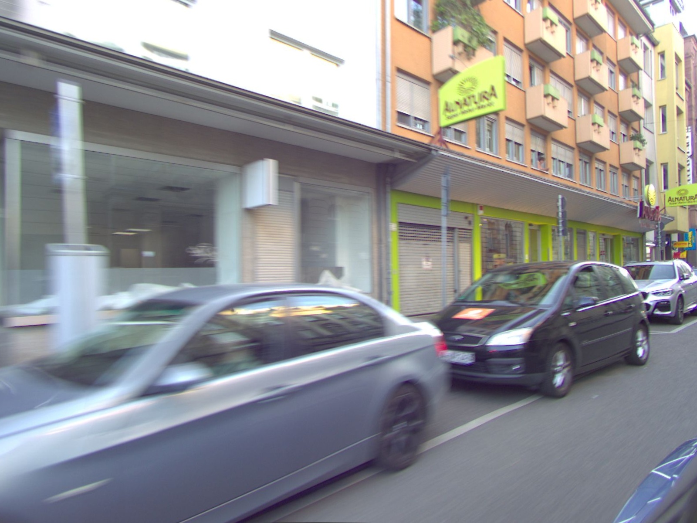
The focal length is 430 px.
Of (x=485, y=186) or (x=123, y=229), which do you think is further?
(x=123, y=229)

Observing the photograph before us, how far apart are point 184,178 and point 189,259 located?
9.74m

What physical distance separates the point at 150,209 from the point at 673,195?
27944 mm

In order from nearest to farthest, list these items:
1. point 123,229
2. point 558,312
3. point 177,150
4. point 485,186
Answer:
1. point 558,312
2. point 177,150
3. point 485,186
4. point 123,229

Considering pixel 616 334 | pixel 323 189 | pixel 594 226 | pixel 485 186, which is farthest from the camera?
pixel 594 226

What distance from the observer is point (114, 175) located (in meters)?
8.32

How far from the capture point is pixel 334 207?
1131 centimetres

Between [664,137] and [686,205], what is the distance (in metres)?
4.65

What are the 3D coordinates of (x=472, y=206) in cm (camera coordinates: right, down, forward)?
(390, -168, 1401)

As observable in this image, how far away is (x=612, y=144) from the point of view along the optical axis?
23502 mm

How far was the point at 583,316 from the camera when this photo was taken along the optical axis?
5495 mm

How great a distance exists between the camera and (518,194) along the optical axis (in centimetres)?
1431

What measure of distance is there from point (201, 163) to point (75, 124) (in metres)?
3.66

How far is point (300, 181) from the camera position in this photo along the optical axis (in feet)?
31.1

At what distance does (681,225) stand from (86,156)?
34602 millimetres

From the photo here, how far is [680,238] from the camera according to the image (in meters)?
35.2

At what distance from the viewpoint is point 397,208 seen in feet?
37.5

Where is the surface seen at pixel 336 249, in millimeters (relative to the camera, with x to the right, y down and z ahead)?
(-336, -302, 11260)

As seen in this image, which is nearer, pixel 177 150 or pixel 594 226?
pixel 177 150

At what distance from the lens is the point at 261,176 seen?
7776mm

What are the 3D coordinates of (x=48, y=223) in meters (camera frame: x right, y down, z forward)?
(-7.45, -0.91, 10.20)

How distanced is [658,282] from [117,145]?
12935mm

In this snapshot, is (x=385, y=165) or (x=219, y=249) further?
(x=385, y=165)
